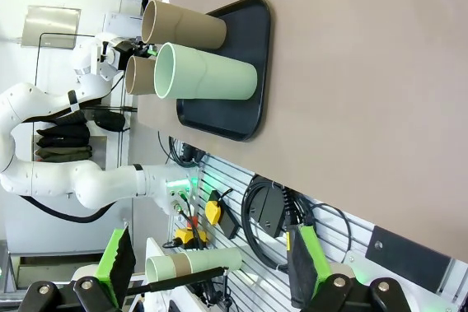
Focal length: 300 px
The longest visible dimension of the cup seen at x=189, y=73 is 17 centimeters.
The real width of the cup seen at x=189, y=73 is roughly 7 centimeters.
The z-distance from the camera to the cup seen at x=189, y=73 is 42 centimeters.
